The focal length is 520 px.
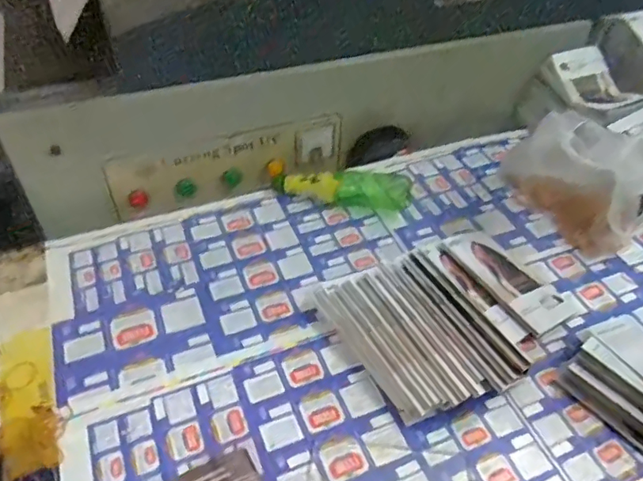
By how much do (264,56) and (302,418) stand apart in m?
0.544

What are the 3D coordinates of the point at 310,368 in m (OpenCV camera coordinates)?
(-0.013, 0.153, 0.628)

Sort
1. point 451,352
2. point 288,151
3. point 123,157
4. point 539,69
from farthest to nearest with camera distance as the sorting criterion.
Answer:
point 539,69
point 288,151
point 123,157
point 451,352

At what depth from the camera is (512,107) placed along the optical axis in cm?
110.4

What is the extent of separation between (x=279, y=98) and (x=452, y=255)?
1.272 feet

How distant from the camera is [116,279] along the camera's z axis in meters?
0.721

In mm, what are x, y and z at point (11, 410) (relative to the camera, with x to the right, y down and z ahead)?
(-340, 187, 577)

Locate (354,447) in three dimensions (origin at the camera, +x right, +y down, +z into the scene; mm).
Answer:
(35, 221, 561)

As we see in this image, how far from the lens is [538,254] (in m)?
0.772

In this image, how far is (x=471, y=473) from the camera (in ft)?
1.786

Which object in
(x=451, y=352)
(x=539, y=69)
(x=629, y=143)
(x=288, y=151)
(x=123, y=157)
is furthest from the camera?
(x=539, y=69)

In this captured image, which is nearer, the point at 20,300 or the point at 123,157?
the point at 20,300

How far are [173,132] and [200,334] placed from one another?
33.3cm

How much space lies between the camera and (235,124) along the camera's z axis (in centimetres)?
84.6

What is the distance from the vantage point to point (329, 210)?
82.1 cm

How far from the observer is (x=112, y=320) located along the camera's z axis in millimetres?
669

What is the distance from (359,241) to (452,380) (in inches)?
11.01

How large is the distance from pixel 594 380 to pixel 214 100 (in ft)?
2.126

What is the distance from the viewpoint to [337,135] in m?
0.910

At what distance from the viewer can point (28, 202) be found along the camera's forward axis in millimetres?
759

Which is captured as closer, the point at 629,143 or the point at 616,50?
the point at 629,143

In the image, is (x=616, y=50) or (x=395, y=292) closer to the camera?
(x=395, y=292)

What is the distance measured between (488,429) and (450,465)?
0.219 feet
